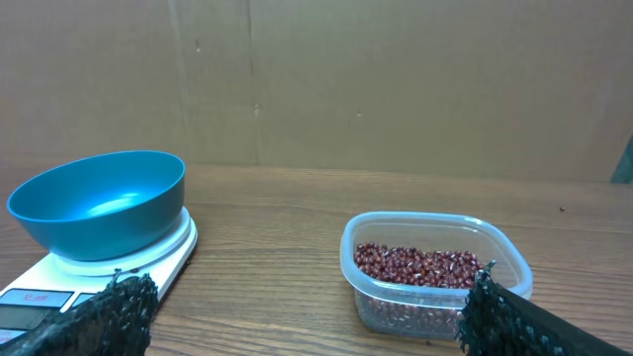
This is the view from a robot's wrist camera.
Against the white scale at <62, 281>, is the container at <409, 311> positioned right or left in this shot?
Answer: right
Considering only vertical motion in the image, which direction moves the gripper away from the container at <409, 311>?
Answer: up
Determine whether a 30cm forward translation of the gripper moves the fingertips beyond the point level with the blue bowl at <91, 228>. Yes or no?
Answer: yes
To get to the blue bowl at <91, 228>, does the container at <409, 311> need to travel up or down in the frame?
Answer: up
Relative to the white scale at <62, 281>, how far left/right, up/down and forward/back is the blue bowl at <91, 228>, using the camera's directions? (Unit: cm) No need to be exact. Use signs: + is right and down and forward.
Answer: [+5, -6, -3]
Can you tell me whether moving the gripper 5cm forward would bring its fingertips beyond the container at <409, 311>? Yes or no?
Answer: no
